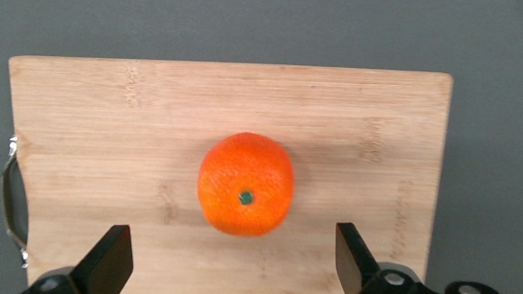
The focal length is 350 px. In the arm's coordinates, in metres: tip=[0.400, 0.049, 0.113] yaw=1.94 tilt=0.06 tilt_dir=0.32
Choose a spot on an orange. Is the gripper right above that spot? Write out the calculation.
Orange: pixel (247, 175)
Where the gripper would land: (240, 202)
Offset right in the picture ≈ 0.004 m
Offset up in the picture ≈ 0.016 m
Picture right, in the arm's axes = (cos(yaw), sin(yaw)) = (cos(1.94), sin(1.94)) = (-0.361, 0.933)
Picture up, in the arm's axes = (-sin(yaw), cos(yaw)) = (-0.933, -0.361)
Move = offset right × picture right + offset up × picture up = 0.004 × (-0.361, 0.933) + 0.016 × (-0.933, -0.361) = (-0.016, -0.002) m
Target = tip + move = (0.400, 0.049) + (-0.016, -0.002) = (0.384, 0.047) m
Length of the move = √((-0.016)² + (-0.002)²) = 0.016 m
Lined up (within 0.02 m)? 0.016 < 0.02, so yes
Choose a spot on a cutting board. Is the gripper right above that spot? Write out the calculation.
Cutting board: pixel (116, 133)
Where the gripper would land: (240, 202)
Offset right in the picture ≈ -0.098 m
Offset up in the picture ≈ 0.034 m
Picture right, in the arm's axes = (cos(yaw), sin(yaw)) = (cos(1.94), sin(1.94)) = (-0.361, 0.933)
Picture up, in the arm's axes = (-sin(yaw), cos(yaw)) = (-0.933, -0.361)
Move = offset right × picture right + offset up × picture up = -0.098 × (-0.361, 0.933) + 0.034 × (-0.933, -0.361) = (0.004, -0.104) m
Target = tip + move = (0.400, 0.049) + (0.004, -0.104) = (0.404, -0.055) m
Length of the move = √(0.004² + (-0.104)²) = 0.104 m
Lined up (within 0.02 m)? 0.104 ≥ 0.02, so no
